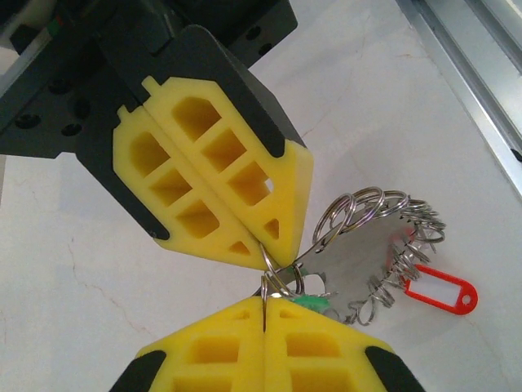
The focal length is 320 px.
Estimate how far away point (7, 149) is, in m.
0.099
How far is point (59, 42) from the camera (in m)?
0.085
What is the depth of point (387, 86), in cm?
26.9
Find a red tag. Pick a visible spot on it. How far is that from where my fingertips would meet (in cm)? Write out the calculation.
Where the fingertips would meet: at (266, 315), depth ~ 9.4 cm
Red tag: at (441, 293), depth ~ 21.2 cm
Ahead = object depth - fingertip depth = 21.2 - 9.4 = 11.8 cm
Right of the fingertips ~ 11.8 cm
Down from the fingertips ~ 3.0 cm
Total distance = sqrt(ahead**2 + right**2 + down**2) = sqrt(11.8**2 + 11.8**2 + 3.0**2) = 17.0 cm
